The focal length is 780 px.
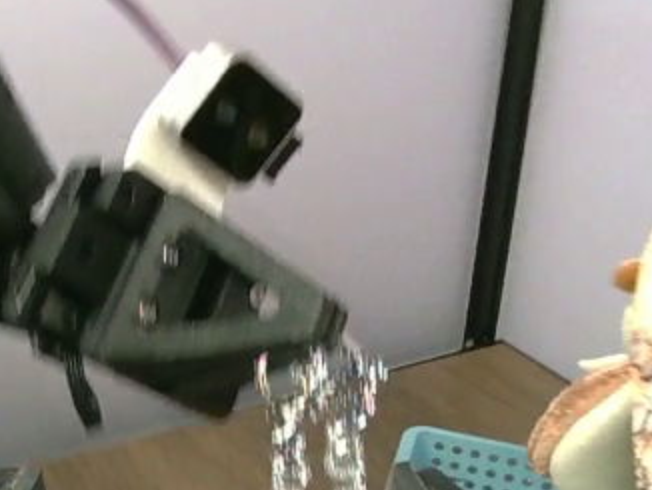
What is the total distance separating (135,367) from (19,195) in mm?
107

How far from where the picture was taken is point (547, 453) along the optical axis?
273mm

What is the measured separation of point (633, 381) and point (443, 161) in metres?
0.749

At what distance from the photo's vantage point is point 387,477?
766 millimetres

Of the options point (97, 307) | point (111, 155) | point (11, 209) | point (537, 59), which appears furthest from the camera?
point (537, 59)

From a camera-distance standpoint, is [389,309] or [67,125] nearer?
[67,125]

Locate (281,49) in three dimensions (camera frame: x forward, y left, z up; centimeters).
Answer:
(79.4, 4.7, 19.9)

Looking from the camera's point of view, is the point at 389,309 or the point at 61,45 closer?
the point at 61,45

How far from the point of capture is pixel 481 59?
94.1 cm

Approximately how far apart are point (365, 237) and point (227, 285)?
67.1 cm

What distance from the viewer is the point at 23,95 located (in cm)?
66.6

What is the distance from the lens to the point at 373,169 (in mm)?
914

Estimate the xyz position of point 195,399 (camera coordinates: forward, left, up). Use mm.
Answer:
(278, 47, -55)

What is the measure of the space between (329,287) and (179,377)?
680 millimetres

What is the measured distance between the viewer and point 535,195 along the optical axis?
985 millimetres

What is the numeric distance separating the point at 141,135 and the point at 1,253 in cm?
9.1

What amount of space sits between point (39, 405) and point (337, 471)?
66.2 centimetres

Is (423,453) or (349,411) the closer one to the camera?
(349,411)

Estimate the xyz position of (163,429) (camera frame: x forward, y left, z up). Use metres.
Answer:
(0.871, 0.185, -0.209)

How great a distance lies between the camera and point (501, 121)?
97.7cm

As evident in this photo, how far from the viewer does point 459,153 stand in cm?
97.6

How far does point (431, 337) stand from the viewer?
1063 mm

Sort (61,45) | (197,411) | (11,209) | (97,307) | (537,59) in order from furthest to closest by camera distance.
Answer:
(537,59) > (61,45) > (11,209) > (197,411) > (97,307)
